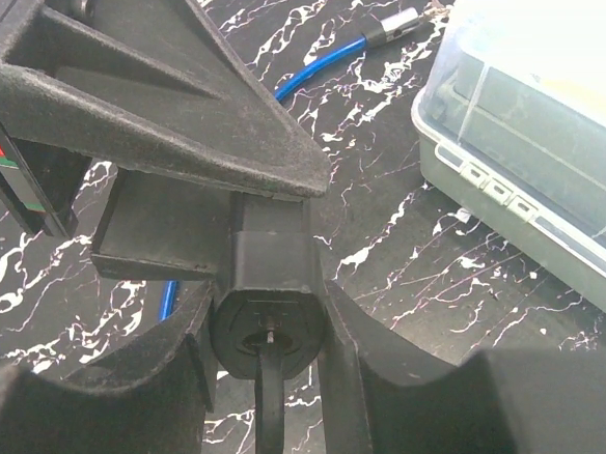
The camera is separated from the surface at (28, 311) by 46.5 cm.
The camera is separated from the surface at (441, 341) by 40.0 cm.
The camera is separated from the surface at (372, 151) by 47.4 cm.
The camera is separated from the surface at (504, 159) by 31.6 cm.
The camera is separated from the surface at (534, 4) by 27.4 cm.
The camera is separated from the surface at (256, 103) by 12.3 cm.
